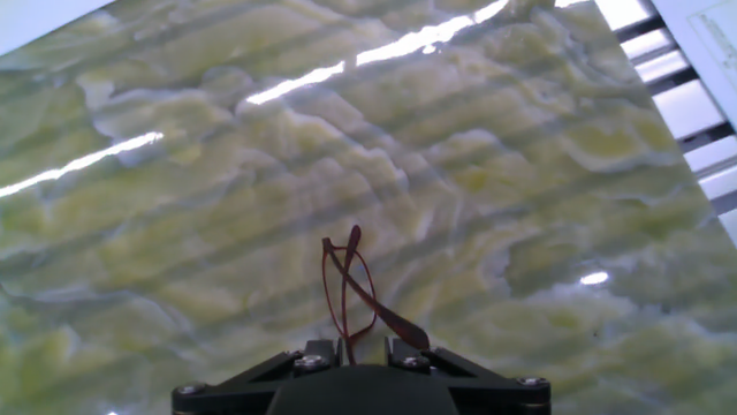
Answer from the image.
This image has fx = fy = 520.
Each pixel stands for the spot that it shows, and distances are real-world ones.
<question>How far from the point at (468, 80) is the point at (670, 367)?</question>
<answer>0.198 metres</answer>
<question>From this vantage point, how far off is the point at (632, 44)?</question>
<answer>0.329 metres</answer>
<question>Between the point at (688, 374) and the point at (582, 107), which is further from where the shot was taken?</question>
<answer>the point at (582, 107)</answer>
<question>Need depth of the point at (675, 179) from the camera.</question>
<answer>0.303 metres</answer>
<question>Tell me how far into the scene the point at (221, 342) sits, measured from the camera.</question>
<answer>0.299 metres</answer>
